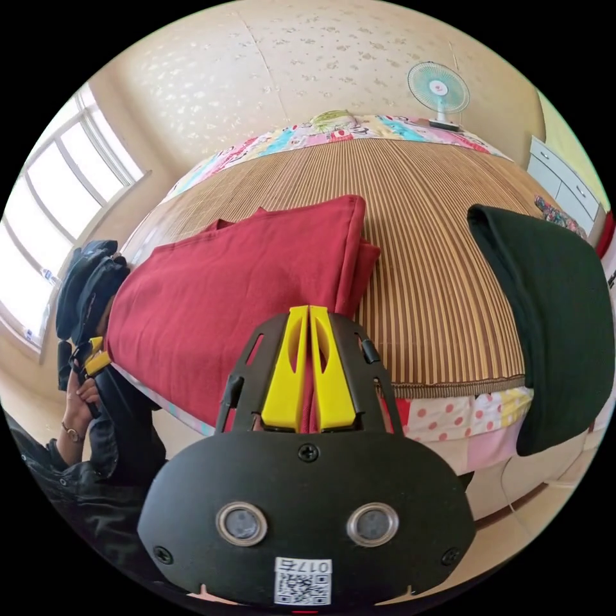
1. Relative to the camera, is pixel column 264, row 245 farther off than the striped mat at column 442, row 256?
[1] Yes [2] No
[1] Yes
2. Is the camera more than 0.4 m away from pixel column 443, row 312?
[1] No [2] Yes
[1] No
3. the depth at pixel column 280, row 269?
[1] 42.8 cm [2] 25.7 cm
[2] 25.7 cm
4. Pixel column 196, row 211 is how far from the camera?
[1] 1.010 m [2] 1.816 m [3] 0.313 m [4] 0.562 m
[4] 0.562 m
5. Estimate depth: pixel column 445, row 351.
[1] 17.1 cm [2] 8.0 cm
[1] 17.1 cm
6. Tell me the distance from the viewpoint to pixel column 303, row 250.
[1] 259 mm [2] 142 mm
[1] 259 mm
